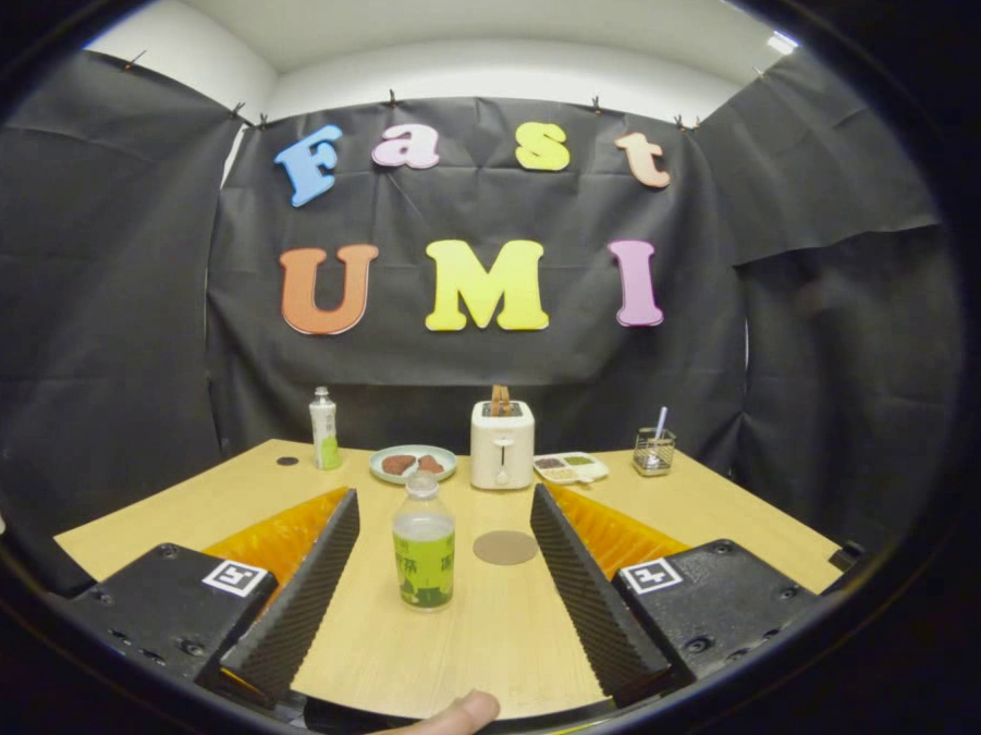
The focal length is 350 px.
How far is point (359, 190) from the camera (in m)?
1.00
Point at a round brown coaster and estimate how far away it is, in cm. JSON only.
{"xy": [504, 548], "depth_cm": 41.8}
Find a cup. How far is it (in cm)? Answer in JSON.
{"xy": [653, 448], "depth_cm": 63.4}
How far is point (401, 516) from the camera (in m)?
0.28
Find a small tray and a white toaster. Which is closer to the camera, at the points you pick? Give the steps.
Small tray: pixel (572, 466), depth ≈ 69.5 cm
White toaster: pixel (504, 433), depth ≈ 61.3 cm
Comparison: 61.3 < 69.5
Closer: white toaster
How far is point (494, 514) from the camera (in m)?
0.52
